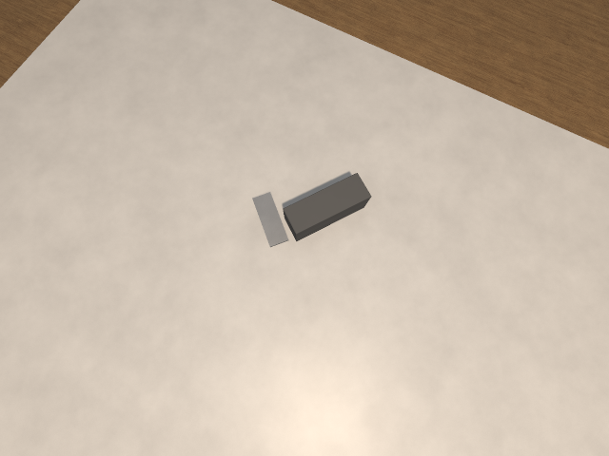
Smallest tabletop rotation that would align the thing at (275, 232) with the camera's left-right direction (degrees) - 69°
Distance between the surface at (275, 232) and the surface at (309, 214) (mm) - 66 millimeters
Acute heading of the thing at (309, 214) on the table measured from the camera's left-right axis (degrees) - 27°
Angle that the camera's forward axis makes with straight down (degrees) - 14°
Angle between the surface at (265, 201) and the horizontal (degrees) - 0°
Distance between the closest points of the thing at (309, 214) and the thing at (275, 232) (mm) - 5 millimeters
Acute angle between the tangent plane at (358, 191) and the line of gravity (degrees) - 90°
